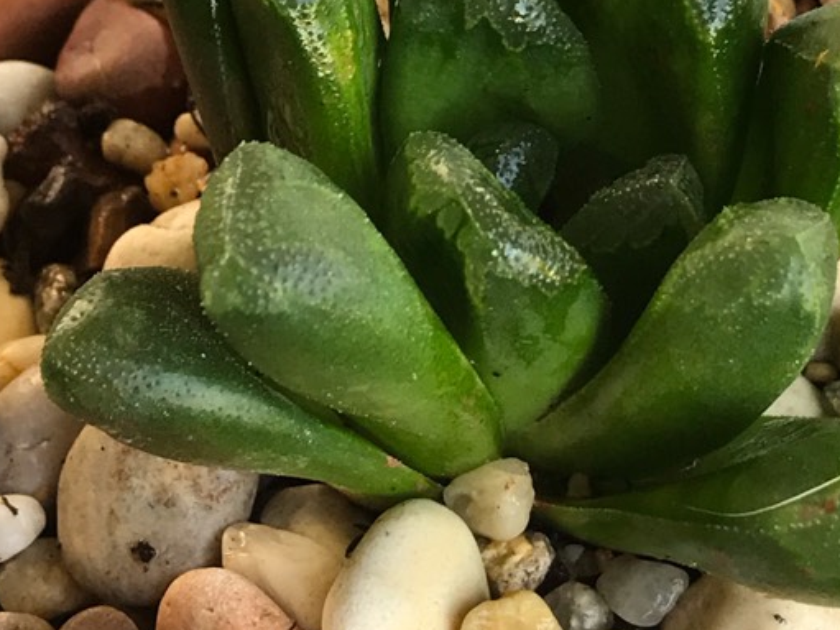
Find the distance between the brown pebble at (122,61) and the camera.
0.207 m

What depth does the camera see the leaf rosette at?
0.171 m

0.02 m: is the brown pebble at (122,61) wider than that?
no

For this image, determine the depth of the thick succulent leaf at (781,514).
0.158 m

